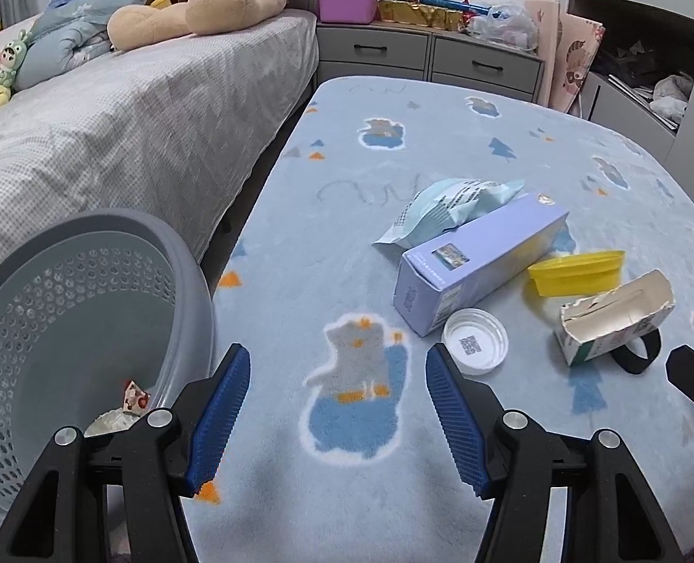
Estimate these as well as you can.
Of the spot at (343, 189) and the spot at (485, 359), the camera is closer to the spot at (485, 359).
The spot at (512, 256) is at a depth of 19.5 cm.
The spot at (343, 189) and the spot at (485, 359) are 18.2 cm apart.
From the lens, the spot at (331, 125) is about 37.8 cm away.
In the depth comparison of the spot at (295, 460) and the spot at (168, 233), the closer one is the spot at (295, 460).
